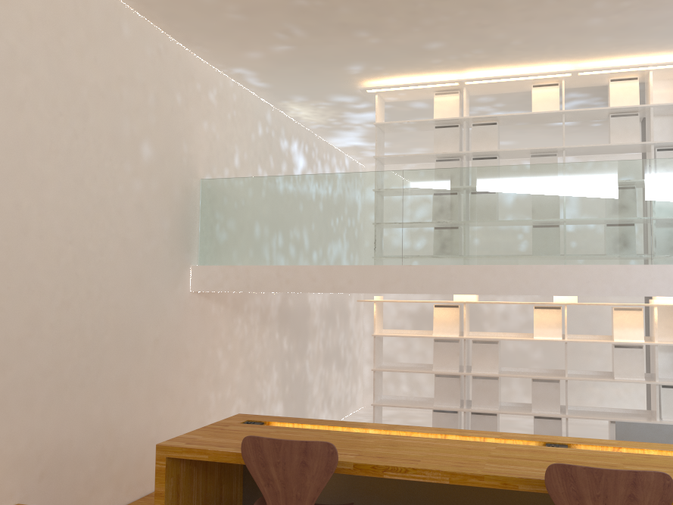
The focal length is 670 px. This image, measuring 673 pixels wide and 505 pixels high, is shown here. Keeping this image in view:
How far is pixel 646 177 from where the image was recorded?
15.7 feet

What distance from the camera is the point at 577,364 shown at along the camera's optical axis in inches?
384

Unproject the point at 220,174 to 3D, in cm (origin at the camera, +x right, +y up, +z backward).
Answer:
(-108, 73, -631)

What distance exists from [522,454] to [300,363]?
569 cm

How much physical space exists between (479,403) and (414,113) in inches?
133

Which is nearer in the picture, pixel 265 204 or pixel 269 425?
pixel 269 425

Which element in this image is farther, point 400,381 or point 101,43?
point 400,381

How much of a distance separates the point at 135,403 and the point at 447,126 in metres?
3.78

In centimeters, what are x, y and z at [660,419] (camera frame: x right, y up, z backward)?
(277, -143, -570)

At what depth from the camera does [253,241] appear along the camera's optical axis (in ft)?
18.8

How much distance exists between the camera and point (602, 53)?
567 cm

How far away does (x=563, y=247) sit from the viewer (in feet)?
16.2

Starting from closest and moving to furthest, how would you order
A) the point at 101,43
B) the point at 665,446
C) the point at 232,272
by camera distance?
the point at 665,446 < the point at 101,43 < the point at 232,272

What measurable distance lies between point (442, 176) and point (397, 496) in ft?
9.03

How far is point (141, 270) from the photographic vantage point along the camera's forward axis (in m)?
5.12

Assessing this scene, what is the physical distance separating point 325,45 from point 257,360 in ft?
10.7

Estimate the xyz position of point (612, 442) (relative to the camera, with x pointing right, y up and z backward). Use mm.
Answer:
(1198, -826, -2902)

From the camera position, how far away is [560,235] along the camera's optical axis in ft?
16.2

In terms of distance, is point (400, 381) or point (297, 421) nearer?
point (297, 421)

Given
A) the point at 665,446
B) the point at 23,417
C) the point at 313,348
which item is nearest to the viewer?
the point at 665,446

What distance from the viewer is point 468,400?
253 inches

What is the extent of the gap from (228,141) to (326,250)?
1701mm

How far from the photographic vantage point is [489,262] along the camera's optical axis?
5.11 metres
